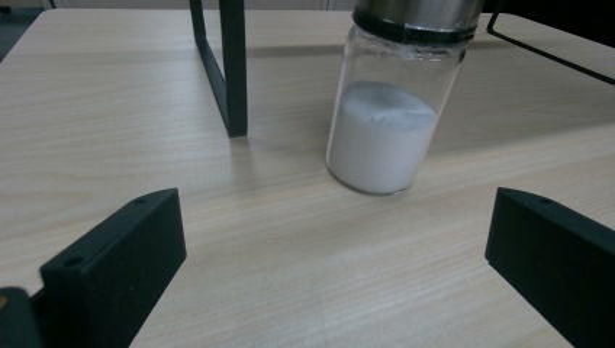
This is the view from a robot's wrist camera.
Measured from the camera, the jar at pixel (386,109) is 0.157 metres away.
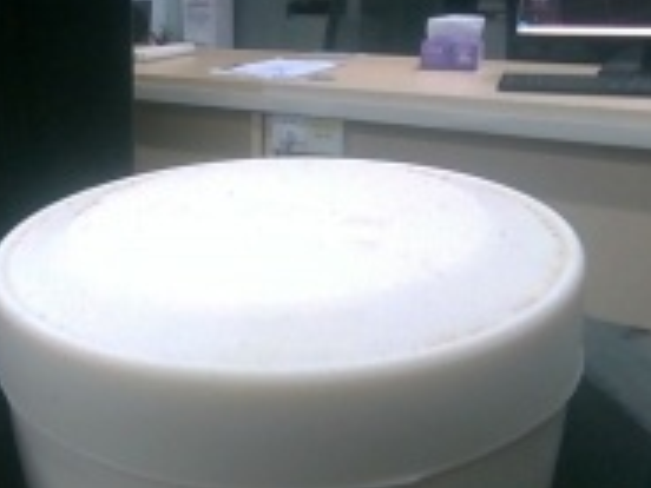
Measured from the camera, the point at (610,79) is 1.738 metres away.
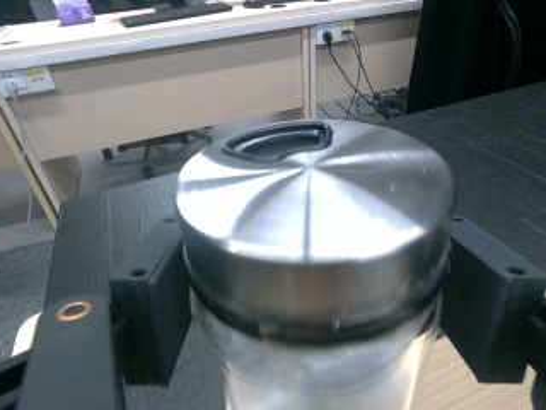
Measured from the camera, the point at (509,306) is 0.067 metres away.
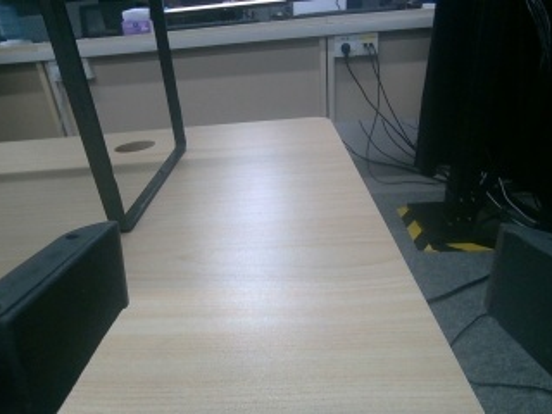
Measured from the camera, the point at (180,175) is 0.419 metres away.
